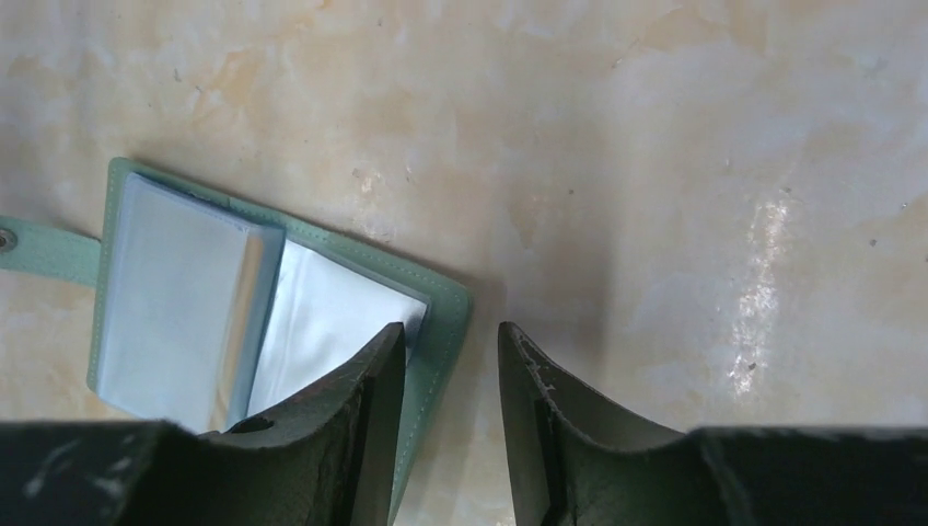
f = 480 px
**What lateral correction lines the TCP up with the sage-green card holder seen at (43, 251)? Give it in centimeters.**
Left by 18.2 centimetres

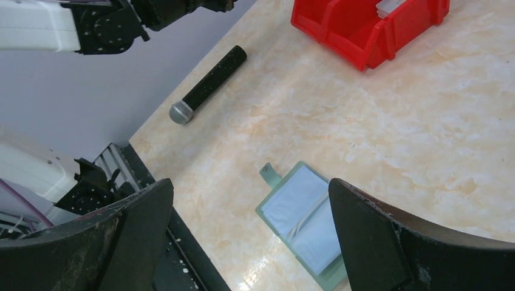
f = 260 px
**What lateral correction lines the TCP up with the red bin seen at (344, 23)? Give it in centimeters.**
Right by 16.1 centimetres

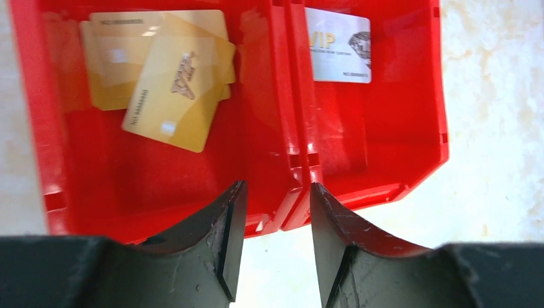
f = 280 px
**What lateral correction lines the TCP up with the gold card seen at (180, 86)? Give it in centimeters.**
Left by 6.6 centimetres

